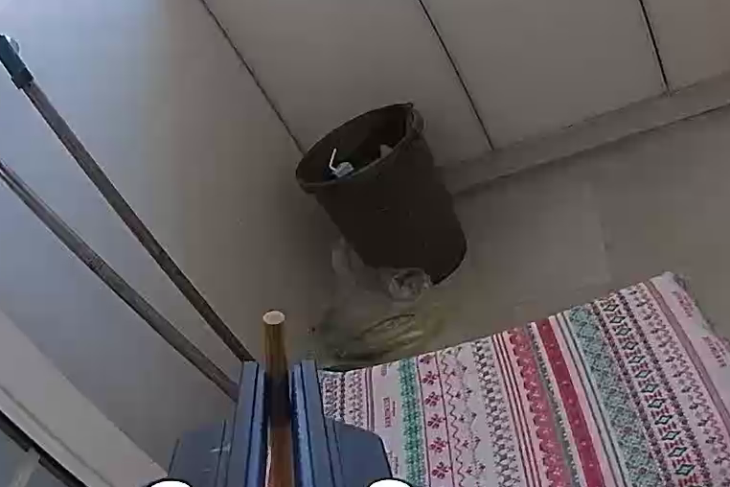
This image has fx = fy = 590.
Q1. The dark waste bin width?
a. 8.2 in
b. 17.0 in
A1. a

